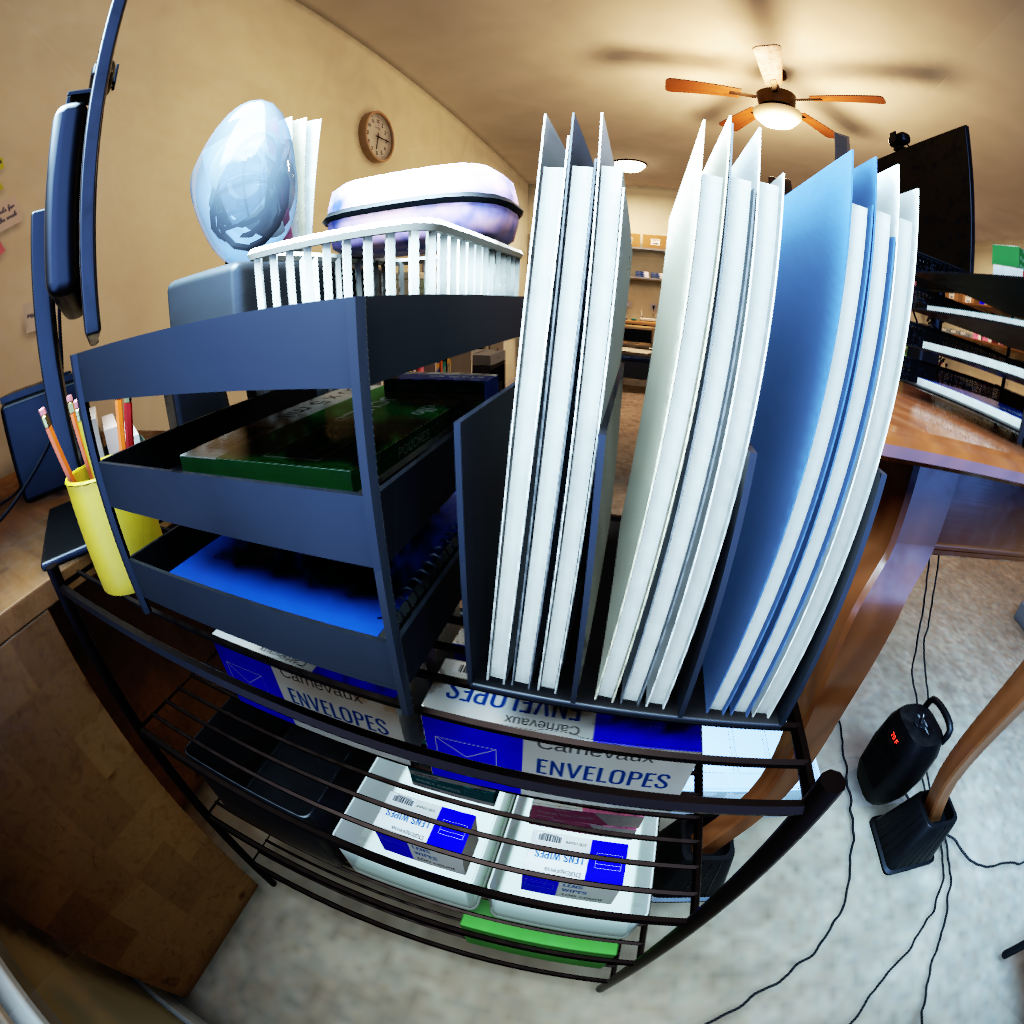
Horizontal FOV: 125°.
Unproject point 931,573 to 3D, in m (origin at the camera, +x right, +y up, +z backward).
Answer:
(2.042, -0.299, -1.630)

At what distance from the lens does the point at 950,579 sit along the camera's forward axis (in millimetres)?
1569

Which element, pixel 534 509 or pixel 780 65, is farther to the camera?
pixel 780 65

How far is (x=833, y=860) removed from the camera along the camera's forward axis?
0.651 meters

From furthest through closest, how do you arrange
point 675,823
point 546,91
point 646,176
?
point 646,176, point 546,91, point 675,823

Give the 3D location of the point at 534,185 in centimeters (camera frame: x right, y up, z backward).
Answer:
(26.5, 384.3, -460.7)

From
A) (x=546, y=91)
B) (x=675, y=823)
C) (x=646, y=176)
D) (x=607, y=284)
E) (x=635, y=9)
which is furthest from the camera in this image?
(x=646, y=176)

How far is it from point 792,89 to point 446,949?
11.880ft

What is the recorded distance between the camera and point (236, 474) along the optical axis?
0.890 feet

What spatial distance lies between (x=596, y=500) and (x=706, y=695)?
14.6 cm

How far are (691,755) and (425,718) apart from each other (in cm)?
24.7

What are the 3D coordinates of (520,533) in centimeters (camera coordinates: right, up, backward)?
(0.4, -1.0, -22.0)

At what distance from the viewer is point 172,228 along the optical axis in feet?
3.217

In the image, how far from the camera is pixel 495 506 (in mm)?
267

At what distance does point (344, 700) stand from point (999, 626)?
8.054 feet

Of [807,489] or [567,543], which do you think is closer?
[807,489]

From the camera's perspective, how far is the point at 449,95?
218.4cm

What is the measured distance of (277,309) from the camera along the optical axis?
0.161 m

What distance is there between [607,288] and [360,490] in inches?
6.75

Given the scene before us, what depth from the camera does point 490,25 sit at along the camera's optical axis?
1.364 m

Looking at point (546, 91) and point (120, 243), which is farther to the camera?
point (546, 91)

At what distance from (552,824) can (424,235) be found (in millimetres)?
510

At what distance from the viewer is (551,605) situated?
0.752 ft
